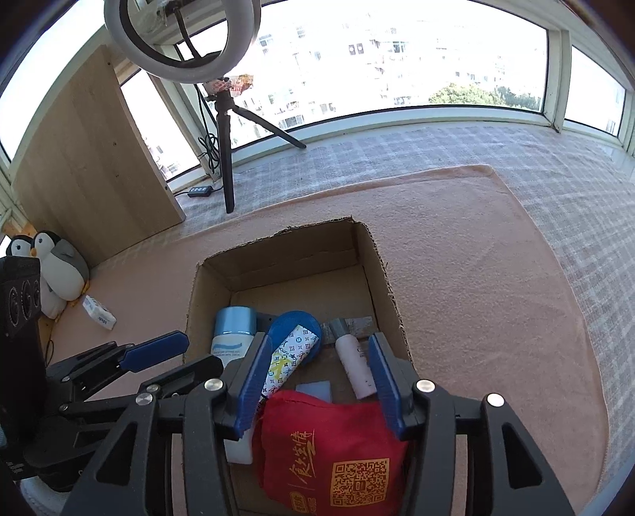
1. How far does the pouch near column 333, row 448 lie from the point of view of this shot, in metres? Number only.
0.123
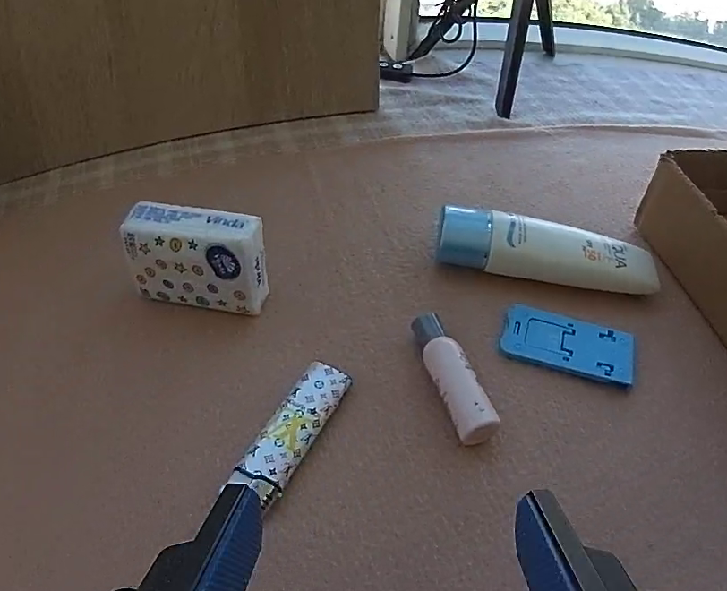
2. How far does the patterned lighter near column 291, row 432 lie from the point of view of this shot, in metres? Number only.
0.239
